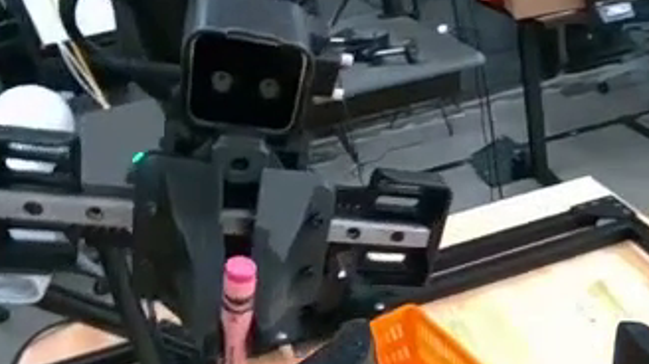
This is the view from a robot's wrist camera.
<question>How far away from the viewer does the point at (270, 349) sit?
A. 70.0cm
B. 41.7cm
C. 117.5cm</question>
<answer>A. 70.0cm</answer>
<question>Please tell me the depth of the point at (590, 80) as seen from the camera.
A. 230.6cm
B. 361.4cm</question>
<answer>B. 361.4cm</answer>
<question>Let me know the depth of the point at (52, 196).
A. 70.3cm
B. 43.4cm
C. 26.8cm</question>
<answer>C. 26.8cm</answer>
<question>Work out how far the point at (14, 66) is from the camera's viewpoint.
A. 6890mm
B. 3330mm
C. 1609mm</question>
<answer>B. 3330mm</answer>
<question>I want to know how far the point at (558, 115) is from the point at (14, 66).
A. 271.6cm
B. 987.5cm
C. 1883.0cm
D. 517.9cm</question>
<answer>A. 271.6cm</answer>
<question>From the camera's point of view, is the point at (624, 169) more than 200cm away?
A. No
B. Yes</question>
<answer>B. Yes</answer>
